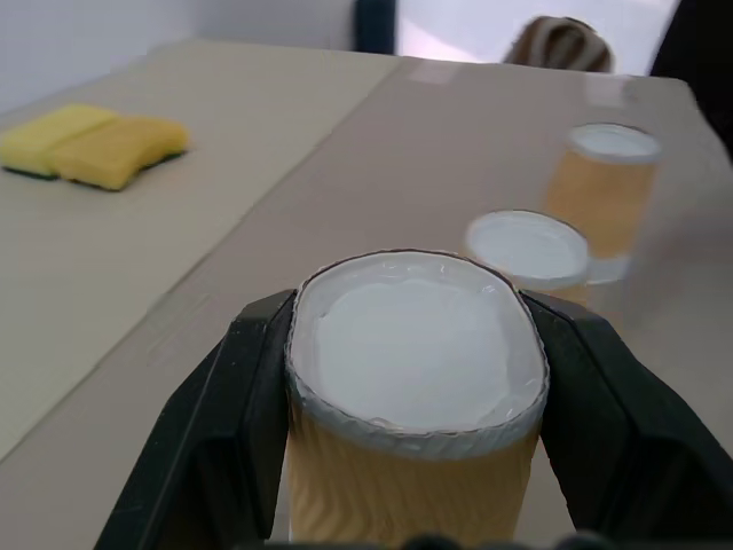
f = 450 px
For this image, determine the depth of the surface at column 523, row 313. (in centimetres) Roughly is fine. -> 9 cm
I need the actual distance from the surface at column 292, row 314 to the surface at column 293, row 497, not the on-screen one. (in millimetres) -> 37 mm
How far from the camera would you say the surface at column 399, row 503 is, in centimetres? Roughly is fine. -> 7 cm
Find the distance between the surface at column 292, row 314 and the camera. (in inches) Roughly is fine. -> 4 in
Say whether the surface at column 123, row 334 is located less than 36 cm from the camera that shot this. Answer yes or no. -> Yes
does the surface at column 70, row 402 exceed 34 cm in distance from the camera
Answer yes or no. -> No
